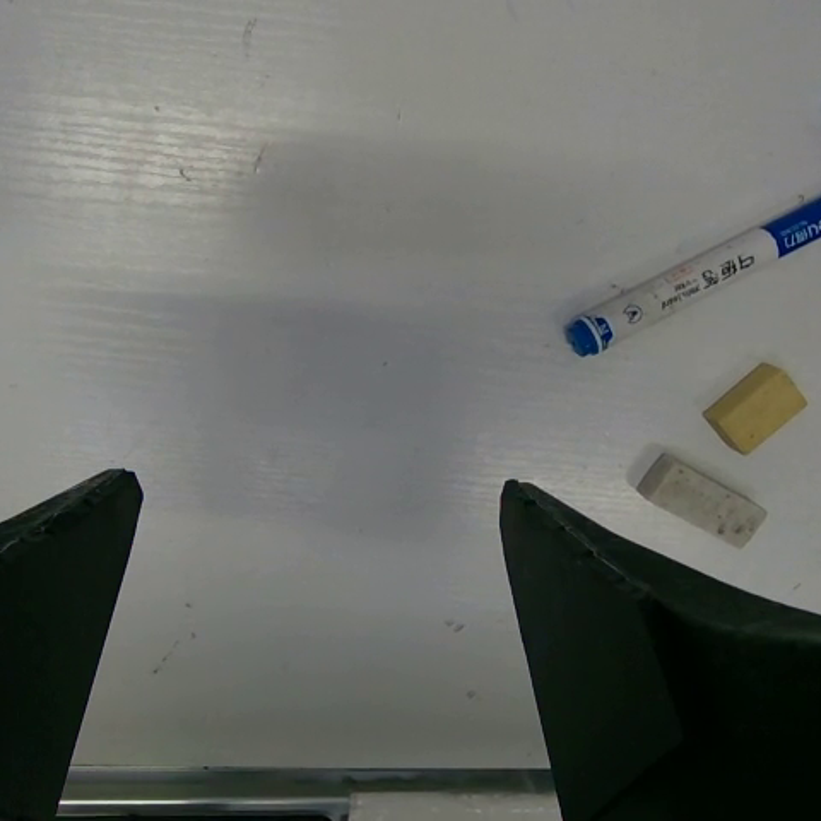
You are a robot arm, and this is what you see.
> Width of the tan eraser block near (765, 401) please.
approx. 0.024 m
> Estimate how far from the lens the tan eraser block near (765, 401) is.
approx. 0.268 m
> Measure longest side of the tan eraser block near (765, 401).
approx. 0.034 m
